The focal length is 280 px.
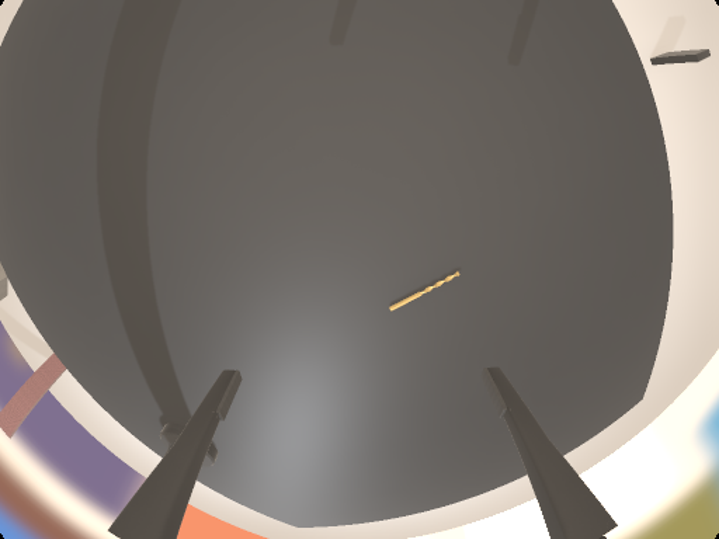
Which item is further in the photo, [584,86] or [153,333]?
[153,333]

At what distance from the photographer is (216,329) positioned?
207 millimetres

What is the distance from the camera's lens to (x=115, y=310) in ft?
0.670

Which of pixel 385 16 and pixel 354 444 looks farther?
pixel 354 444

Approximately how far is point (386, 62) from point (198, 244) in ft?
0.569

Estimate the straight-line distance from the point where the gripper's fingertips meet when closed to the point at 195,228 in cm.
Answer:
15.5

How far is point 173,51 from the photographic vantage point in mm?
117

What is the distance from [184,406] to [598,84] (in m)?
0.515

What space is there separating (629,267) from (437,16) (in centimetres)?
27.5

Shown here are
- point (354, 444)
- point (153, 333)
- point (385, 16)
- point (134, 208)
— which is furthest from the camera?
point (354, 444)

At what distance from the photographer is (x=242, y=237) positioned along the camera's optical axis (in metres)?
0.175

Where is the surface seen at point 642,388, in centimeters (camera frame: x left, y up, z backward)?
(-50.8, -21.3, -27.6)

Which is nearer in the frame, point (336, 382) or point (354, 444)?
point (336, 382)

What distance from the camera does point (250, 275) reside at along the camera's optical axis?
186 millimetres

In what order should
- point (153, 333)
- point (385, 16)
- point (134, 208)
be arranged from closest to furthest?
point (385, 16), point (134, 208), point (153, 333)

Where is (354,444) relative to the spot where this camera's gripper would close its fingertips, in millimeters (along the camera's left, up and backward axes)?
(6, -158, -176)

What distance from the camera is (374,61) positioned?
0.129 m

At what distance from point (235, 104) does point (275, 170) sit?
52 millimetres

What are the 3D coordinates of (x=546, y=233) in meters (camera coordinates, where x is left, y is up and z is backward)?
(-0.138, 0.026, -0.171)

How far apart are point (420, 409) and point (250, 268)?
203 millimetres

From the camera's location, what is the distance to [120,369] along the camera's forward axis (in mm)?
243

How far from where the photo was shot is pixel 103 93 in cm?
12.1

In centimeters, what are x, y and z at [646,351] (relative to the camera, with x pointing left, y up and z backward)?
(-41.9, -12.0, -23.5)

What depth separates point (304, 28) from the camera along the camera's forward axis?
0.119 meters

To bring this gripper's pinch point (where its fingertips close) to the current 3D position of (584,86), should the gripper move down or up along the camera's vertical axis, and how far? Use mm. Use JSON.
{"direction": "up", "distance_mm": 175}

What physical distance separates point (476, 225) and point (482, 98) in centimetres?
8.3
